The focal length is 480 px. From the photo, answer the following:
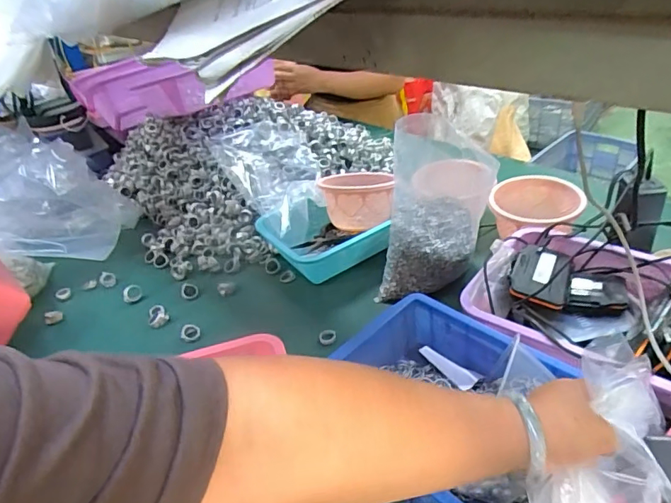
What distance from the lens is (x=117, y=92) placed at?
3.614 ft

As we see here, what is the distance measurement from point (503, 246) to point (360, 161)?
0.482m

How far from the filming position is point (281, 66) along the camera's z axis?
1.253m

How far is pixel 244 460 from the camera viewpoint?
0.239 metres

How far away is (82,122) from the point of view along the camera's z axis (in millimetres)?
1417

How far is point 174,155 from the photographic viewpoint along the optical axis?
110.9 cm

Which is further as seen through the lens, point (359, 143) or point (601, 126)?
point (601, 126)

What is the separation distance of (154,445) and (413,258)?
0.528 m

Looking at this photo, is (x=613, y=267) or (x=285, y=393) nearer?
(x=285, y=393)

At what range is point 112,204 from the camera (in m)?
1.061

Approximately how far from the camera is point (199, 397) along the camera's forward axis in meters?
0.231

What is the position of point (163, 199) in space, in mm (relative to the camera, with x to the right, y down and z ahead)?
(-360, -111, 1044)

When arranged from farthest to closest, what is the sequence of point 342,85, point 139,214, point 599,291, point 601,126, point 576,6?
point 601,126 > point 342,85 > point 139,214 > point 599,291 > point 576,6

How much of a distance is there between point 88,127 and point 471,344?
1.275m

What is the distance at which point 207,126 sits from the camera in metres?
1.063

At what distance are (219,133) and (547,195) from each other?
664 mm

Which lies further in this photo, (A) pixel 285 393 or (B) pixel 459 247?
(B) pixel 459 247

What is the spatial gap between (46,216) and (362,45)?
0.906m

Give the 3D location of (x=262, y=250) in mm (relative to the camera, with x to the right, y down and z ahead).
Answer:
(-135, -1, 913)

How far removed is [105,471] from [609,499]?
0.353m

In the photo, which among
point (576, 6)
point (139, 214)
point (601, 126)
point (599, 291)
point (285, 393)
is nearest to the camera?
point (576, 6)

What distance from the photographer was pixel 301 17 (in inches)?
8.21

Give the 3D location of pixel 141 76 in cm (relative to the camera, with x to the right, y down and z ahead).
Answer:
(-37.6, -34.4, 97.3)
